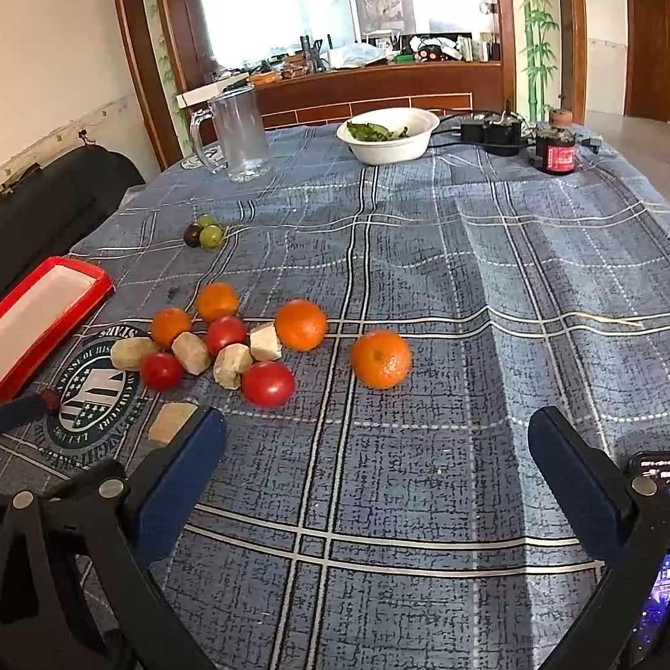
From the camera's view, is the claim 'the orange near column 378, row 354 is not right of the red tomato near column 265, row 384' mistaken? yes
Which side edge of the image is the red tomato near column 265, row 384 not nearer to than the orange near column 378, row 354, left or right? right
